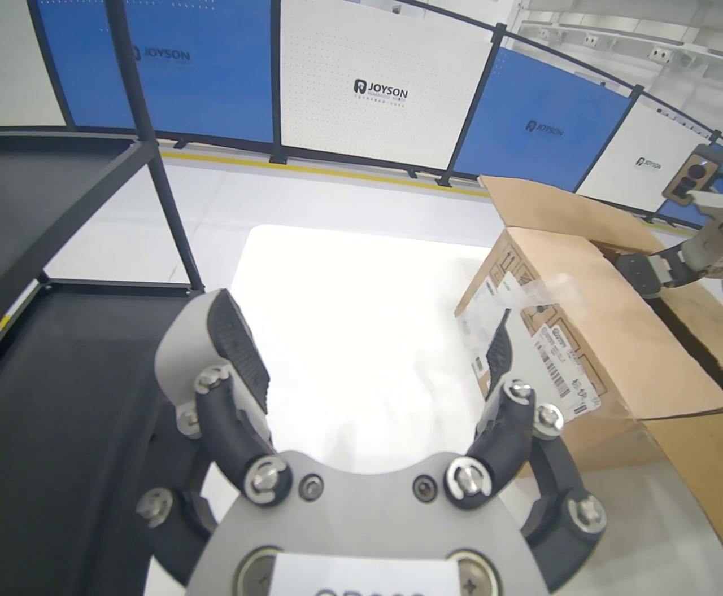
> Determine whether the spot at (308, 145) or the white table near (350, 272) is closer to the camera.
The white table near (350, 272) is closer to the camera.
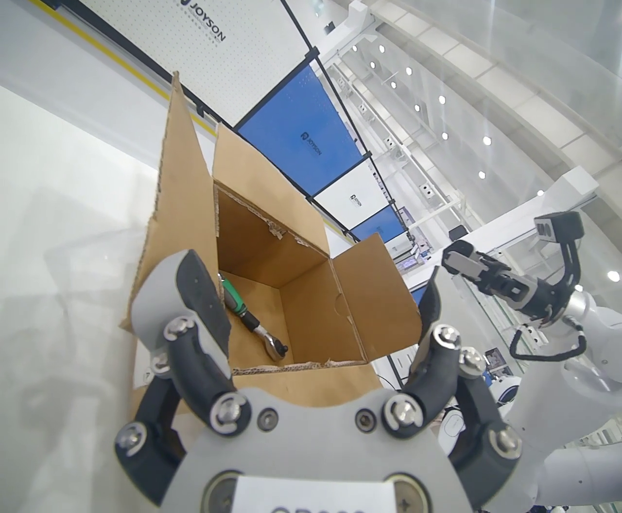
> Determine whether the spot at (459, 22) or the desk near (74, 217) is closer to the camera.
The desk near (74, 217) is closer to the camera.
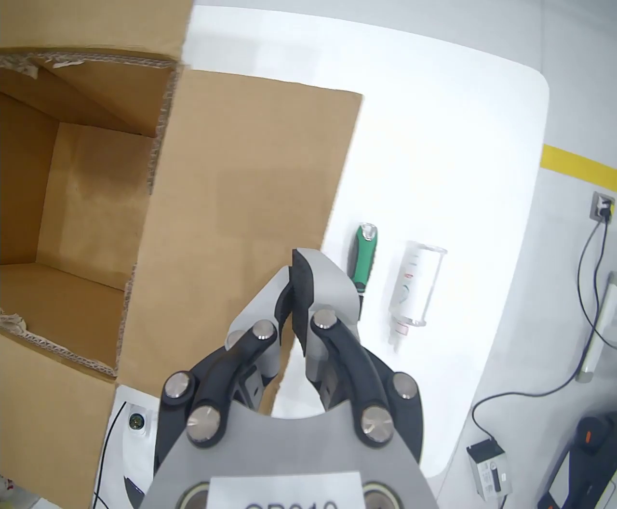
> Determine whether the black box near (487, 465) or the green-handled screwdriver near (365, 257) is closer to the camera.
The green-handled screwdriver is closer to the camera.
